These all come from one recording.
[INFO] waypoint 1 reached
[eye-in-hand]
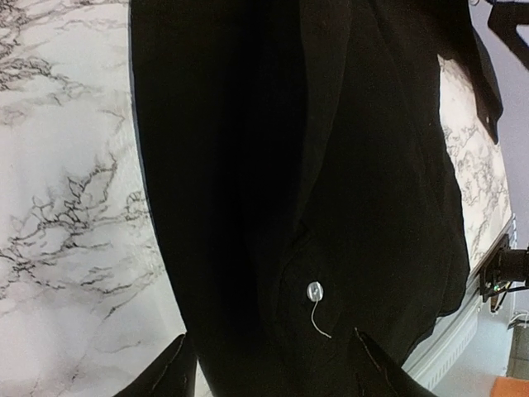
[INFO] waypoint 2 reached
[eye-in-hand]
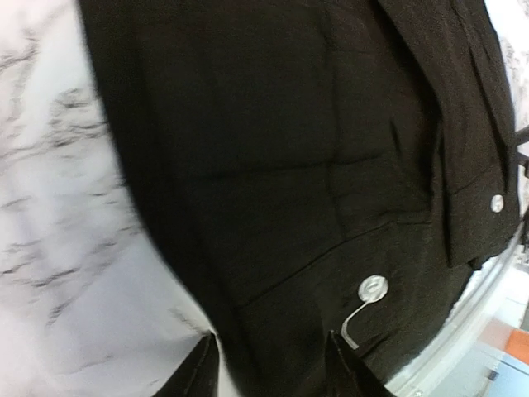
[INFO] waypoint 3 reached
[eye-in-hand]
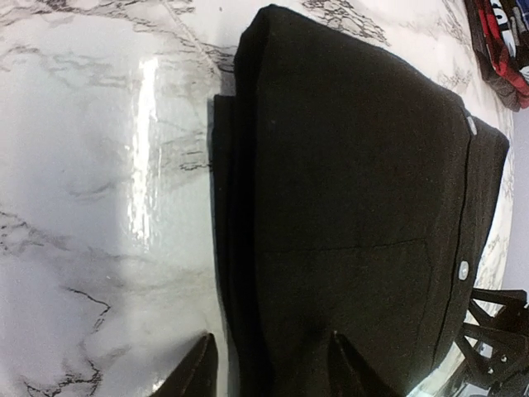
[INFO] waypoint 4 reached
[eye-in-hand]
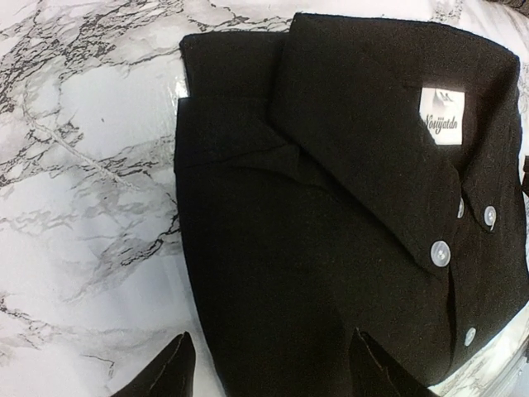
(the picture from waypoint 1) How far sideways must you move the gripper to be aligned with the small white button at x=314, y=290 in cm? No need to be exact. right by 3 cm
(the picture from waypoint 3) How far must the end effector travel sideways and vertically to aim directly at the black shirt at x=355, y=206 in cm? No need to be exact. right by 4 cm, up by 4 cm
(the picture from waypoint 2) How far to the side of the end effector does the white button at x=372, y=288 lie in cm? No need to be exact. right by 5 cm
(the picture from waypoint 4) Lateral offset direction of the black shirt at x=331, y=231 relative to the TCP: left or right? right
